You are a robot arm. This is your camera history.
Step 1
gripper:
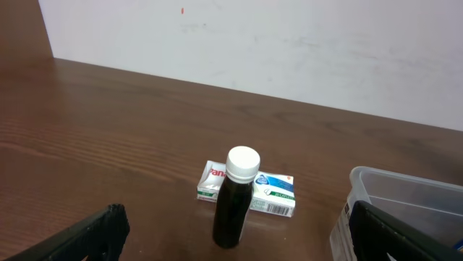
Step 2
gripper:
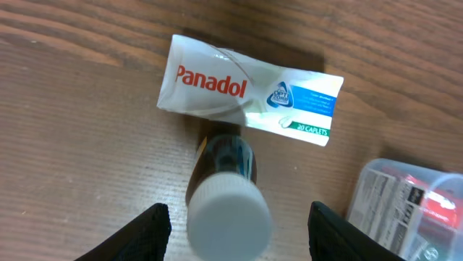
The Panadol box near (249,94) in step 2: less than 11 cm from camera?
no
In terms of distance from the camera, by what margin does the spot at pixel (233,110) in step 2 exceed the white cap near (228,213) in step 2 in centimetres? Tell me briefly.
Roughly 7.8 cm.
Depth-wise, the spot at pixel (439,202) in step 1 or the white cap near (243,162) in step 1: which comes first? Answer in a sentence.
The white cap near (243,162) in step 1 is closest.
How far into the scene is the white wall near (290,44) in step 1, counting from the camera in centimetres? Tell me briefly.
About 54.4 cm.
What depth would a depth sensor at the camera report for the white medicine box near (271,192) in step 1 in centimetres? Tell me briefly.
28.6 cm.
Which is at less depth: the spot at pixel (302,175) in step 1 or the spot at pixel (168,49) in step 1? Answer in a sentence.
The spot at pixel (302,175) in step 1 is nearer the lens.
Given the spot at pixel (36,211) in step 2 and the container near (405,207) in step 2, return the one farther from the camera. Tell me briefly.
Looks like the spot at pixel (36,211) in step 2.
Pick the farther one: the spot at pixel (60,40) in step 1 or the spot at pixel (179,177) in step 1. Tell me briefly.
the spot at pixel (60,40) in step 1
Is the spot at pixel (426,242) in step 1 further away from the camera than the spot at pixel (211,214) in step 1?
no
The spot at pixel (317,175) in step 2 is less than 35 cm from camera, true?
yes
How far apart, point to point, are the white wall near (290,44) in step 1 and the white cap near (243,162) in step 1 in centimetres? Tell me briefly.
About 42.8 cm, straight-line.
